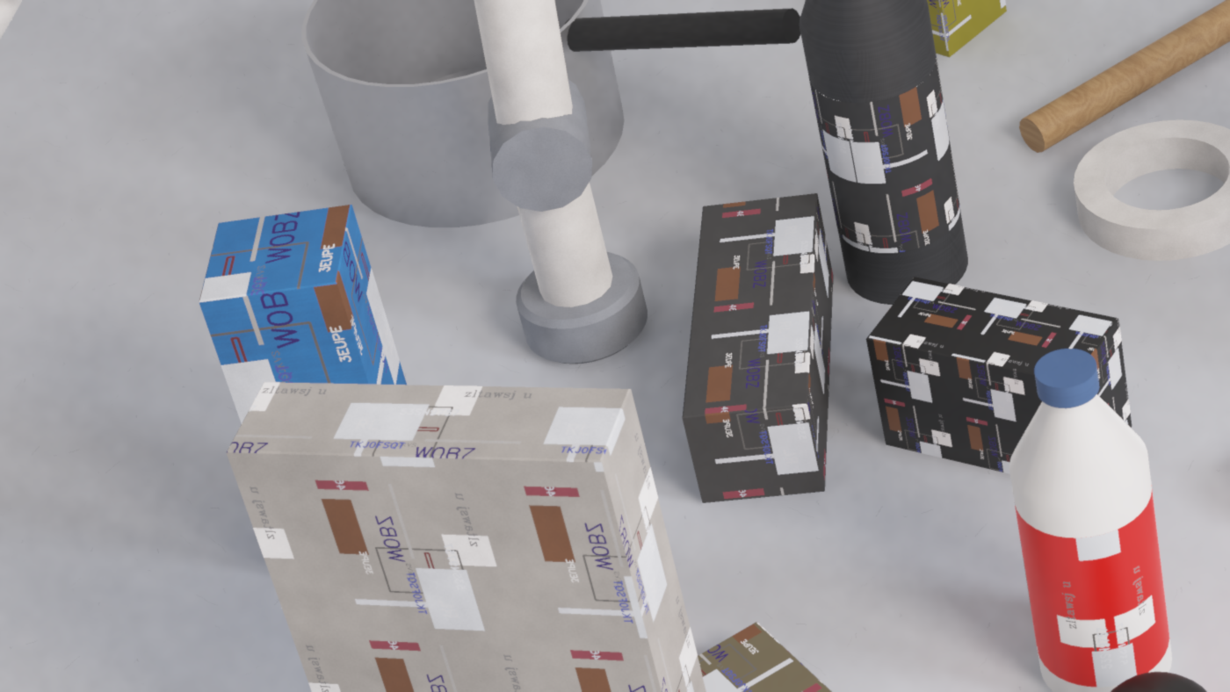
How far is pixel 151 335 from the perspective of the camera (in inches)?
78.98

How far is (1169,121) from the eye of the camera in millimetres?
1928

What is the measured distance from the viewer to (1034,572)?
154.1 centimetres

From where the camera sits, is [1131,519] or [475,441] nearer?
[475,441]

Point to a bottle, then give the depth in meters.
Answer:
(1088,535), 1.504 meters

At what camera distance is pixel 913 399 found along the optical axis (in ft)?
5.693

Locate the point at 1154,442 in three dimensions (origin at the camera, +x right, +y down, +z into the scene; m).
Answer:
(0.304, 0.054, 1.730)

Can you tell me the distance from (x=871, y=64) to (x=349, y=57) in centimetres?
48.3

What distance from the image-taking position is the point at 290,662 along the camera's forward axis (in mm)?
1727

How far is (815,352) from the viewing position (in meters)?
1.777

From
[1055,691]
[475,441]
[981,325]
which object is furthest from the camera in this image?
[981,325]

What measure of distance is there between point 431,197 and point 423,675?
585mm

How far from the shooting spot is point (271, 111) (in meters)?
2.196

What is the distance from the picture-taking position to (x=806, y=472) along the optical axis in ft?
5.719

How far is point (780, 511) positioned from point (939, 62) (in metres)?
0.454

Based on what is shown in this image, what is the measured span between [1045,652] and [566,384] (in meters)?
0.415

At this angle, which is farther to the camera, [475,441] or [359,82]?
[359,82]

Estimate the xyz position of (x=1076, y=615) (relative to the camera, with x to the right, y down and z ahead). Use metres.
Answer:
(0.232, 0.135, 1.539)
